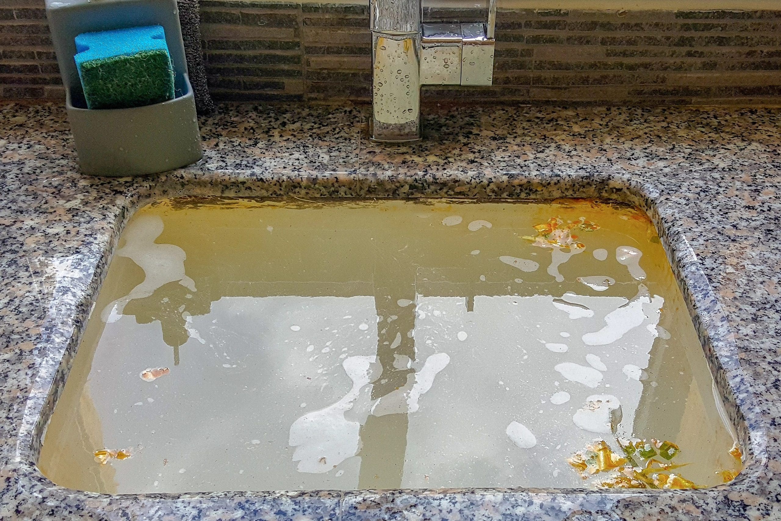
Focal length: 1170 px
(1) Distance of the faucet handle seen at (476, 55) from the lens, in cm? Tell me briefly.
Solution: Close to 100.2 cm.
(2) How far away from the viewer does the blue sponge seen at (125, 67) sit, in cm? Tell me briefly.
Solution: 92.7 cm.
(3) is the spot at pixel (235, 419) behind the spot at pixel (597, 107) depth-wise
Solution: Nope.
